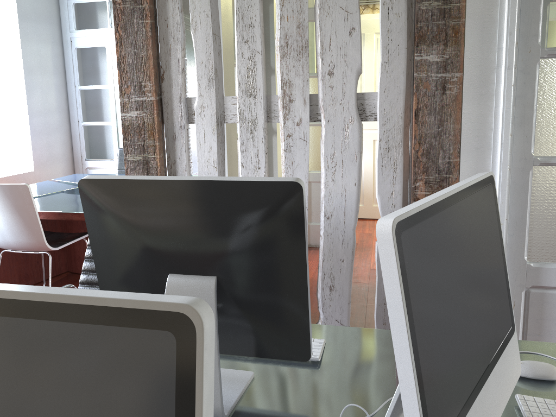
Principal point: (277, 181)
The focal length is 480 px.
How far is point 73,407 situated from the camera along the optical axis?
14.6 inches

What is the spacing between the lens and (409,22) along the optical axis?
6.22 feet

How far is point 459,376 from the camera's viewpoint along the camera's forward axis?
27.9 inches

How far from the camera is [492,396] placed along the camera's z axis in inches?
32.4

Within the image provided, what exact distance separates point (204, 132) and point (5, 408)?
5.96 feet

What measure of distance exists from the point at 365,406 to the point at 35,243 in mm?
2664

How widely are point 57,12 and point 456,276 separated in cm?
606

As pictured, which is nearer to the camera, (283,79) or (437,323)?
(437,323)

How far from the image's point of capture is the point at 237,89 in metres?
2.10

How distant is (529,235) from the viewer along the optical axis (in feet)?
6.37

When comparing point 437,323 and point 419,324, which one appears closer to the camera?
point 419,324

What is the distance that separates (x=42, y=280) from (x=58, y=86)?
9.06 feet

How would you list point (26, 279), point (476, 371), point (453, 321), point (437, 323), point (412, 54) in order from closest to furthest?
point (437, 323)
point (453, 321)
point (476, 371)
point (412, 54)
point (26, 279)

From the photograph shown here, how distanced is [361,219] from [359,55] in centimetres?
383

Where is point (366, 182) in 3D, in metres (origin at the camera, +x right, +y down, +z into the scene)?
(1.02, 0.01, 5.50)

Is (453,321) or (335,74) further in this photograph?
(335,74)

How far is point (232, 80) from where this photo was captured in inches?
98.3

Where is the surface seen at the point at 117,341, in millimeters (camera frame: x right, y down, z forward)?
(-122, 121, 365)

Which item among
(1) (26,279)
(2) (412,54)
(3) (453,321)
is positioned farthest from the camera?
(1) (26,279)

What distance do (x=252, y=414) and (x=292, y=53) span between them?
1.44 metres

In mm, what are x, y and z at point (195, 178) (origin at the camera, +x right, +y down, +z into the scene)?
(-166, -7, 965)

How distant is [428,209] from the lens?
0.68 m

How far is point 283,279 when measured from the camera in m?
0.98
